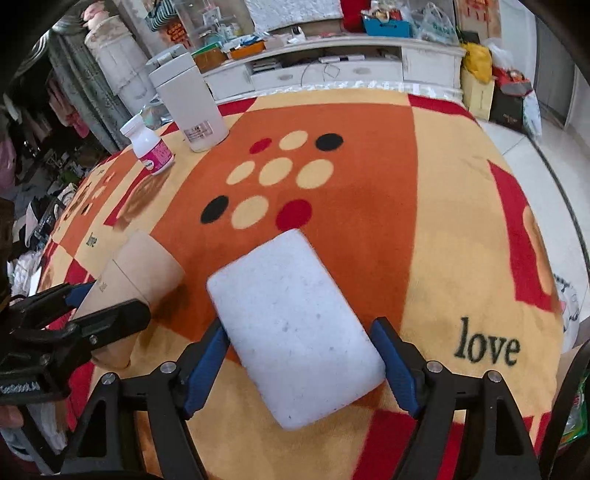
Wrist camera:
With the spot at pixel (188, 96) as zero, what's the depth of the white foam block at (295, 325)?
-4.7 inches
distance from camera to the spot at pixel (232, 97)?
56.7 inches
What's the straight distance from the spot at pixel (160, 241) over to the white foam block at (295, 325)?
7.4 inches
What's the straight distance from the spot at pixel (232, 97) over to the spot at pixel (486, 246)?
78.0 inches
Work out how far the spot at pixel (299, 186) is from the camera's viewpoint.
7.4 inches
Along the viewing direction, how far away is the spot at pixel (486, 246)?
4.8 inches
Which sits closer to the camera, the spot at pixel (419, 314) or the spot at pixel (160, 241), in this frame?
the spot at pixel (419, 314)
